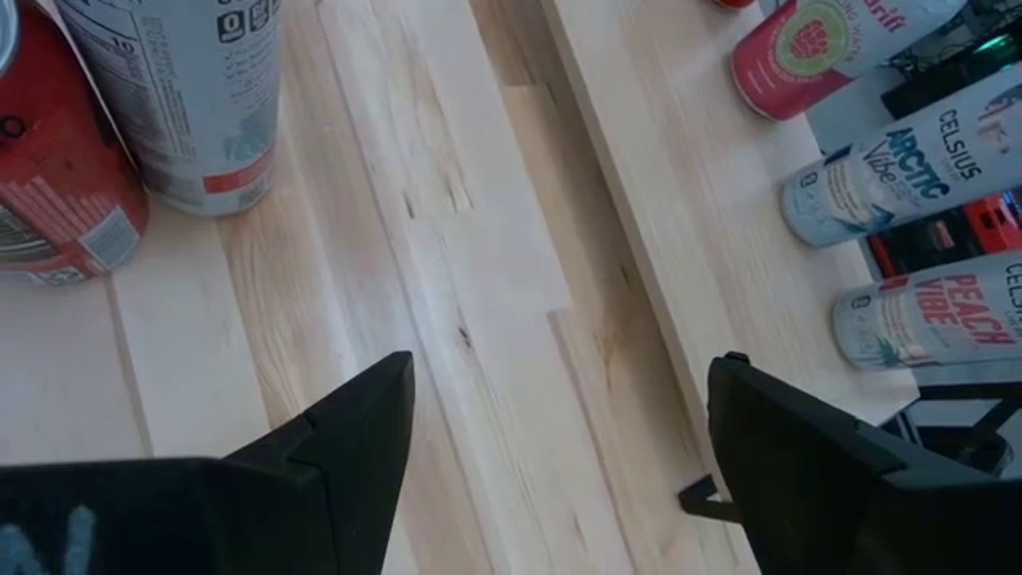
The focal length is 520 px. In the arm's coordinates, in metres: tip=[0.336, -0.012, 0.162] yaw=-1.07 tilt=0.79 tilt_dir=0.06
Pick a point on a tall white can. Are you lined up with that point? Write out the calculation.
Tall white can: at (931, 318)
Where the gripper would land if lowered vertically: (410, 435)
Error right in the picture ≈ 0.266 m
Error up in the picture ≈ 0.064 m
Picture right, in the arm's axes = (cos(yaw), sin(yaw)) = (cos(-1.07), sin(-1.07)) = (0.480, -0.877)
Picture up, in the arm's axes = (-sin(yaw), cos(yaw)) = (0.877, 0.480)
Move = error right · picture right + error up · picture up = 0.266 · (0.480, -0.877) + 0.064 · (0.877, 0.480) = (0.184, -0.203) m
Goal = tip + move = (0.336, -0.012) + (0.184, -0.203) = (0.520, -0.215) m
Distance to move = √(0.184² + (-0.203)²) = 0.274 m
Lined up (within 0.02 m)? 0.274 ≥ 0.02, so no
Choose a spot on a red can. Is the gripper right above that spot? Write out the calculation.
Red can: at (72, 197)
Where the gripper would land if lowered vertically: (410, 435)
Error right in the picture ≈ -0.126 m
Error up in the picture ≈ 0.061 m
Picture right, in the arm's axes = (cos(yaw), sin(yaw)) = (cos(-1.07), sin(-1.07)) = (0.480, -0.877)
Picture up, in the arm's axes = (-sin(yaw), cos(yaw)) = (0.877, 0.480)
Move = error right · picture right + error up · picture up = -0.126 · (0.480, -0.877) + 0.061 · (0.877, 0.480) = (-0.007, 0.140) m
Goal = tip + move = (0.336, -0.012) + (-0.007, 0.140) = (0.329, 0.128) m
Distance to move = √((-0.007)² + 0.140²) = 0.140 m
Lined up (within 0.02 m)? 0.140 ≥ 0.02, so no
